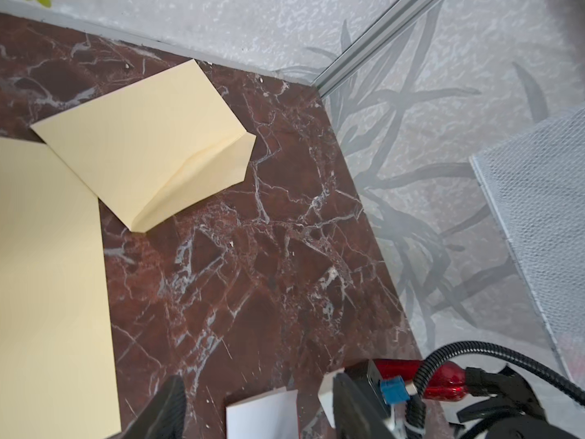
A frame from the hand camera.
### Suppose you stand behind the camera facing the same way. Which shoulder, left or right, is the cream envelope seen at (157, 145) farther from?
right

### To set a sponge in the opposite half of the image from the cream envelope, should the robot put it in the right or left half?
right

